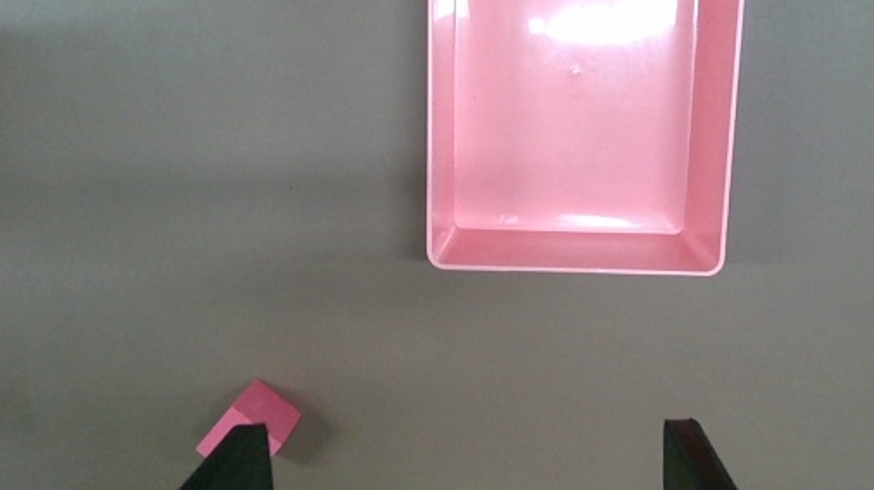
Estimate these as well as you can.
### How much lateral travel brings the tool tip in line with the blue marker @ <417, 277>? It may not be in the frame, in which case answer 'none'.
none

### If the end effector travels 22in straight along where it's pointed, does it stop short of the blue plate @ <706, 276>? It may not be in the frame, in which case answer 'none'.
none

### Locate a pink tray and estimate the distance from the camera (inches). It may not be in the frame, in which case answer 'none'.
<446, 81>, 23.0in

